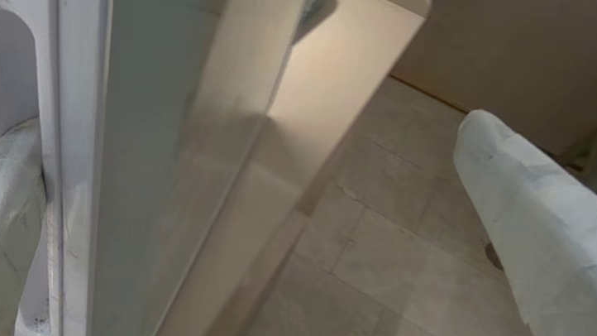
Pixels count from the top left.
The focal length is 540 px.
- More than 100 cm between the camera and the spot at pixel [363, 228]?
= Yes.
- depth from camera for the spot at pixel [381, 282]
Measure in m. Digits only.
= 1.686
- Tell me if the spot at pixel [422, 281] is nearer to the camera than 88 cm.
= No.
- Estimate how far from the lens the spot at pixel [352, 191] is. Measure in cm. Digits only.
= 189.6
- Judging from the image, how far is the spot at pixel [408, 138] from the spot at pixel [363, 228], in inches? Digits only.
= 20.3
